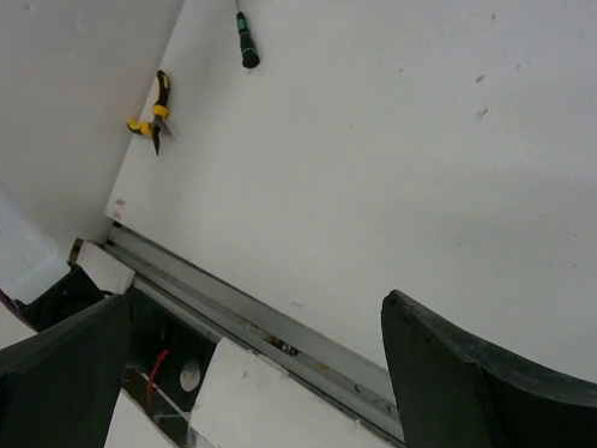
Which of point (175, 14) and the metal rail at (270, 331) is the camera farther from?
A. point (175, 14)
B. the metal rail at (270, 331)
A.
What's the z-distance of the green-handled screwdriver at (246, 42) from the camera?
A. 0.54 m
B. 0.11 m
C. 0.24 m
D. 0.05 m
A.
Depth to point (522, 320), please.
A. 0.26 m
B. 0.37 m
A.
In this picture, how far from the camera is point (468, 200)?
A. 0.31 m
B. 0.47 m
A.
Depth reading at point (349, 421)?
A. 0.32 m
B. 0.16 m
A.
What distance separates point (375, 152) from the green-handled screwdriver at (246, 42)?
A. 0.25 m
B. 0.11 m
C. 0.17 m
A.
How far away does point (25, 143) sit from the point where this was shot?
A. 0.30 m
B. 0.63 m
B.
